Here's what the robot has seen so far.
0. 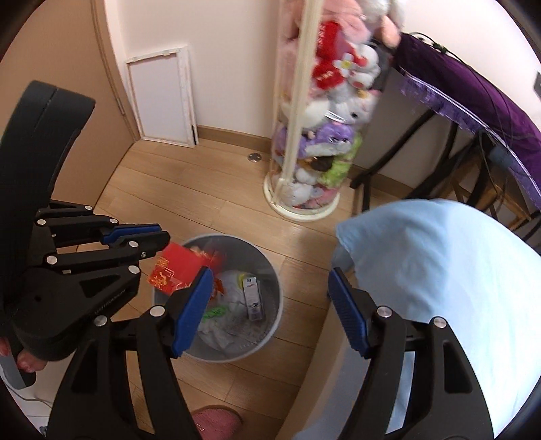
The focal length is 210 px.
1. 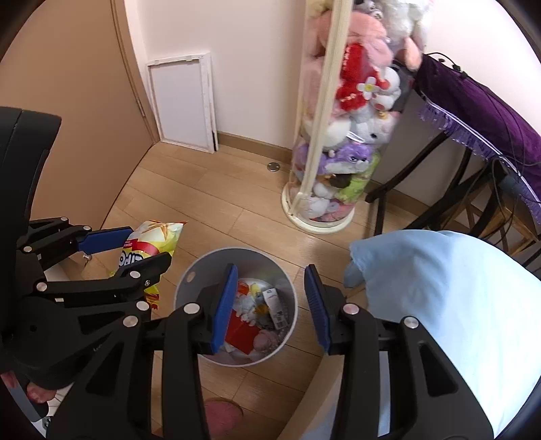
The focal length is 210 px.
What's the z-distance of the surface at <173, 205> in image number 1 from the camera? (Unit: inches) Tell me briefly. Maybe 31.3 inches.
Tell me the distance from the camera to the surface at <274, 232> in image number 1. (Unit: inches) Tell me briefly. 29.0 inches or so.
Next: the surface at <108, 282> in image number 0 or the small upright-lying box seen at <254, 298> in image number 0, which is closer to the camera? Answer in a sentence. The surface at <108, 282> in image number 0 is the nearer one.
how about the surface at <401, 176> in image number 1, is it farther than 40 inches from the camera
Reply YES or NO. NO
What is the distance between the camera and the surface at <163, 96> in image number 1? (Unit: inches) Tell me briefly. About 31.7 inches from the camera.
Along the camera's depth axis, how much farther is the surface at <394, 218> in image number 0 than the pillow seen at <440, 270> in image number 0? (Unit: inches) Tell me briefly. Roughly 3.5 inches farther from the camera.
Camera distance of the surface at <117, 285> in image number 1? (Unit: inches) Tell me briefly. Depth: 3.3 inches.
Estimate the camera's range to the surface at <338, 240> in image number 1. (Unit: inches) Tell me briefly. I'd say 28.3 inches.
